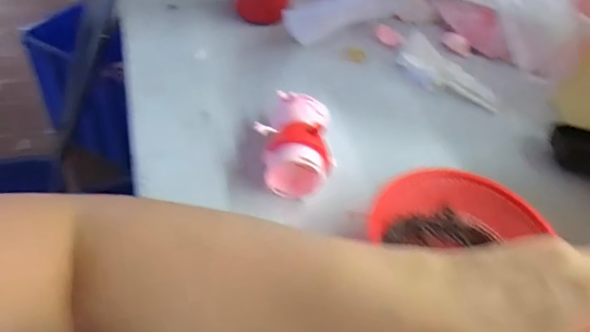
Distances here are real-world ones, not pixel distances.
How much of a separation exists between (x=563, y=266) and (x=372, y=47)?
0.37 meters

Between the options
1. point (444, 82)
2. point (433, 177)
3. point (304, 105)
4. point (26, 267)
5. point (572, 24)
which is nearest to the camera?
point (26, 267)

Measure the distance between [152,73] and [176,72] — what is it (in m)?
0.02

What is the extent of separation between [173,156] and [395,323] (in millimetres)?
253

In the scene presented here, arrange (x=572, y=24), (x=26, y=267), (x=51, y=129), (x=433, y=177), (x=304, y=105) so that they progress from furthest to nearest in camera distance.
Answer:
(x=51, y=129)
(x=572, y=24)
(x=304, y=105)
(x=433, y=177)
(x=26, y=267)

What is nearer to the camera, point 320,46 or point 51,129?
point 320,46

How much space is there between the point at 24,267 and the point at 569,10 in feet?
1.65

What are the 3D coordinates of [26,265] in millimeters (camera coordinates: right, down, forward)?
(-140, 51, 248)

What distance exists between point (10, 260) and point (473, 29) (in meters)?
0.54

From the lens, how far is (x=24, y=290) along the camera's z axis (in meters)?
0.24

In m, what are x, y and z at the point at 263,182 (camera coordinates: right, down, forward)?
(-0.026, 0.013, 0.390)

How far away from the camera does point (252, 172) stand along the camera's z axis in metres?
0.40

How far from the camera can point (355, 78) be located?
0.54 m

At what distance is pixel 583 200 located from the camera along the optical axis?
445 mm

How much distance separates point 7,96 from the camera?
157.4cm

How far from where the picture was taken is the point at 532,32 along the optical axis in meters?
0.47

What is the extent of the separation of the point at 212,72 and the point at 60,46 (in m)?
0.88

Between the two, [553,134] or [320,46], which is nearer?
[553,134]

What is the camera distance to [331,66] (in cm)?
53.8

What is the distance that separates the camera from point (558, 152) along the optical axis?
470 mm

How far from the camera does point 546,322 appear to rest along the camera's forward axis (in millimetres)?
246

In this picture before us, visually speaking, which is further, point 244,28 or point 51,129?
point 51,129

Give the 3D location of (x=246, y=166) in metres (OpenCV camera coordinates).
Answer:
(-0.041, 0.000, 0.401)
